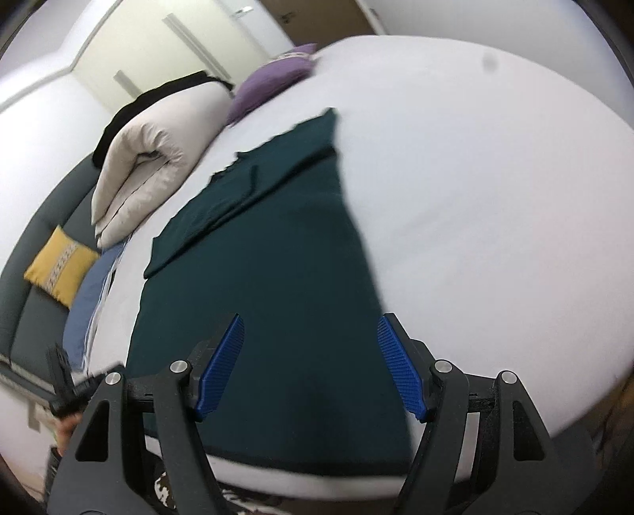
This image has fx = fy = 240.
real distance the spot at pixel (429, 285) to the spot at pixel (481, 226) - 3 inches.
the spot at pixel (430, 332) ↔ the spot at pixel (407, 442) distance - 3 inches.
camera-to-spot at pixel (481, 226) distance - 7 inches.
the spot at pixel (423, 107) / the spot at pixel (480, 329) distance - 13 inches.
